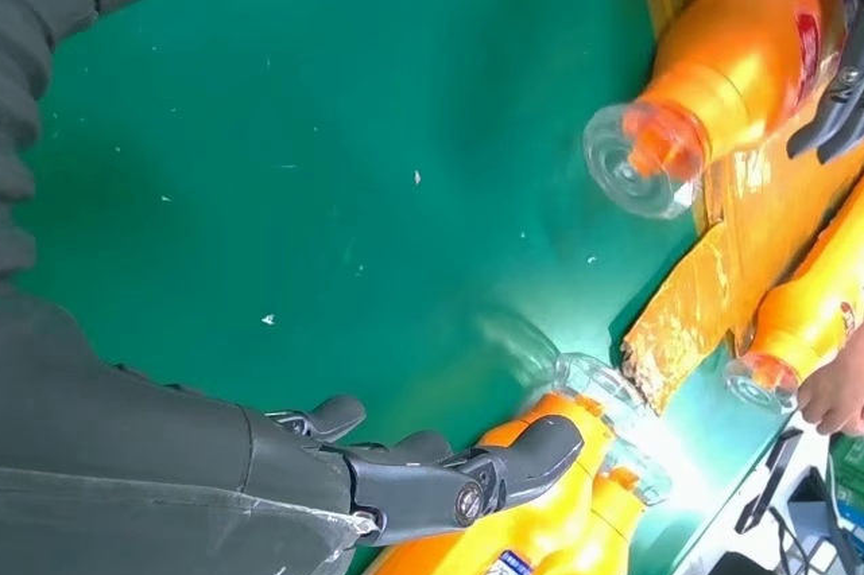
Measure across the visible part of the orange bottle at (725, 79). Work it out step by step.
Actual size ~ 8.0 cm
Endpoints: (671, 25), (774, 128)
Size in the image = sqrt((774 - 671)**2 + (128 - 25)**2) = 146 px
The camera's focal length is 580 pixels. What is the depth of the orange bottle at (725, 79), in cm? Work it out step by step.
Depth = focal length * actual size / size in the image = 580 * 8.0 / 146 = 31.8 cm
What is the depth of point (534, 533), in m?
0.33
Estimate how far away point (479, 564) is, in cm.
31.4
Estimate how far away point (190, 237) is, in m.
0.22
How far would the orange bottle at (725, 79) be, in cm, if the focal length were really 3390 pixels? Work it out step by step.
Depth = focal length * actual size / size in the image = 3390 * 8.0 / 146 = 185.8 cm
